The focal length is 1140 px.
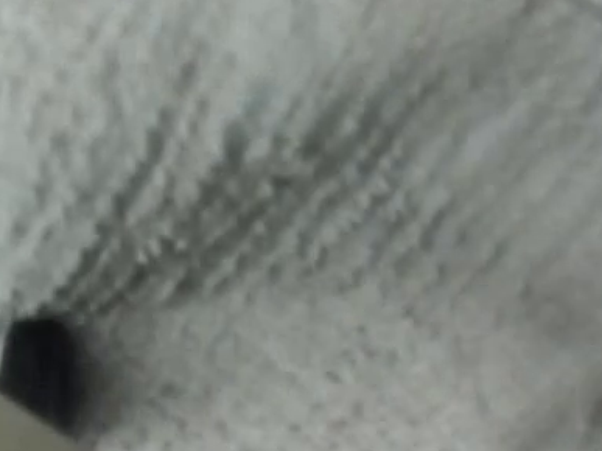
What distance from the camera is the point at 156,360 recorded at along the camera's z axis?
0.491ft

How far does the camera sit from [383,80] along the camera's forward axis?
136mm

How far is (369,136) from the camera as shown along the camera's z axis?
0.455ft

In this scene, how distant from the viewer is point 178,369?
0.150 metres

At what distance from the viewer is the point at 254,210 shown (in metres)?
0.143

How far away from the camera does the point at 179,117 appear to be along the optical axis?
0.453 feet

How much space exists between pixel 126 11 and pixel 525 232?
0.054m

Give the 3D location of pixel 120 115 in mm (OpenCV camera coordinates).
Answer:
(-22, -13, 138)

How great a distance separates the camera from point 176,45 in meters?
0.136

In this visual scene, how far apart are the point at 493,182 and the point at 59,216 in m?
0.053

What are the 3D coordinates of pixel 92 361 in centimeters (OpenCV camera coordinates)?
(-2.8, 1.8, 15.0)

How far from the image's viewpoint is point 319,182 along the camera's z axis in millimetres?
141

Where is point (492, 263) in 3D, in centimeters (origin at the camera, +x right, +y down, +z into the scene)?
(2.2, 0.5, 14.1)

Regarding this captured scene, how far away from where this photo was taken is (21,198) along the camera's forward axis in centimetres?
14.3

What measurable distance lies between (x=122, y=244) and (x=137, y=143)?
0.045 feet
